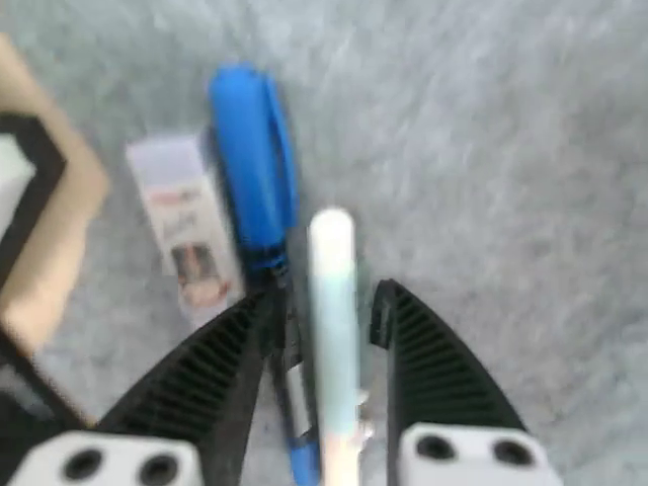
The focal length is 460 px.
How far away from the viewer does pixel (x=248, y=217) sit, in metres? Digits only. 0.109
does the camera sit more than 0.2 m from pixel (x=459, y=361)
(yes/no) No
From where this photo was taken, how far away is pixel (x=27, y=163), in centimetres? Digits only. 10.9
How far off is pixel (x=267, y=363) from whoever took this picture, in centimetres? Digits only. 13.9
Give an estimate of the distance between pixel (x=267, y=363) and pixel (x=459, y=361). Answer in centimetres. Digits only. 6.2
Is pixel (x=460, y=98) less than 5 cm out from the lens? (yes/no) No
